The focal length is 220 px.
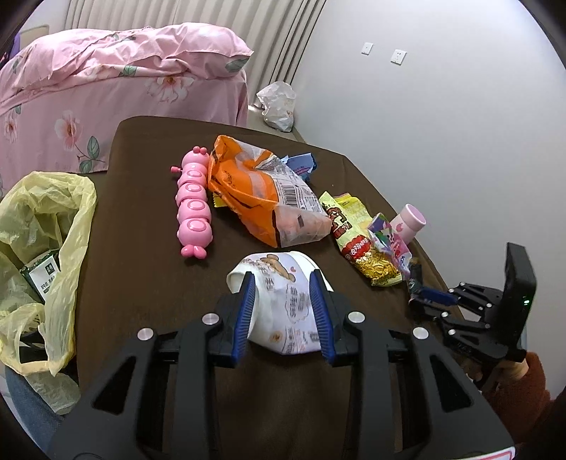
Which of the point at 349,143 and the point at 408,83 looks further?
the point at 349,143

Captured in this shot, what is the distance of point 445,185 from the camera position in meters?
0.634

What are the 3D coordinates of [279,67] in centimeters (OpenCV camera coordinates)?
(-0.6, -159.6, 177.8)

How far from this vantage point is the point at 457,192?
23.12 inches

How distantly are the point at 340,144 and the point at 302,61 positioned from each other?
1216mm

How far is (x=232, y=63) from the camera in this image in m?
0.350

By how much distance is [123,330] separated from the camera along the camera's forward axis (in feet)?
0.358

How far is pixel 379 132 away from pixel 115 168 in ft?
3.603

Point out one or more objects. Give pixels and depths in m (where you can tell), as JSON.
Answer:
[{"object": "orange snack bag", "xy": [262, 191], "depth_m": 0.233}, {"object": "yellow packet", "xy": [357, 234], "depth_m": 0.255}, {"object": "brown table", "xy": [142, 269], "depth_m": 0.147}, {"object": "pink caterpillar toy", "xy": [193, 205], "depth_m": 0.187}, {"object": "yellow plastic bag", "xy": [39, 226]}, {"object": "pink bed", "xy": [117, 81]}]

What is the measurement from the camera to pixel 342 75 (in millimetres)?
1173

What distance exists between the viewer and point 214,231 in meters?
0.208

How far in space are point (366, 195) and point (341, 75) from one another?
1237 millimetres

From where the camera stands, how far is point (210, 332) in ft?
0.227

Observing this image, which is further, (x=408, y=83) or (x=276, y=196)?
(x=408, y=83)

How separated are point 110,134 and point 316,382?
0.625 meters

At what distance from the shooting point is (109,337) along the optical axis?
0.100 metres

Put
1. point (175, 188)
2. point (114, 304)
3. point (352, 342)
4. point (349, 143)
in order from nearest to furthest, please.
point (352, 342), point (114, 304), point (175, 188), point (349, 143)

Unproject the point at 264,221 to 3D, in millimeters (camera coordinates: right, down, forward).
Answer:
(-16, -4, 212)
